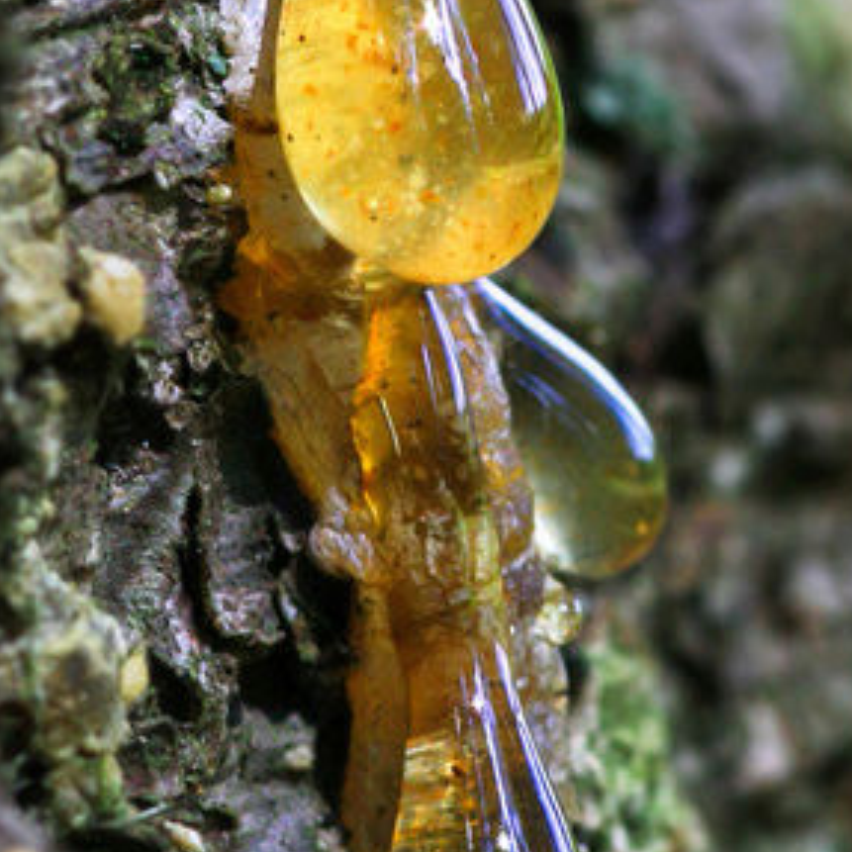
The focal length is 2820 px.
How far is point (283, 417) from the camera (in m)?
0.093
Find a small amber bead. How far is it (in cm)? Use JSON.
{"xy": [577, 446], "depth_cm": 9.7}
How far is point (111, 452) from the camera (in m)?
0.089
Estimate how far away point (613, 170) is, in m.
0.119
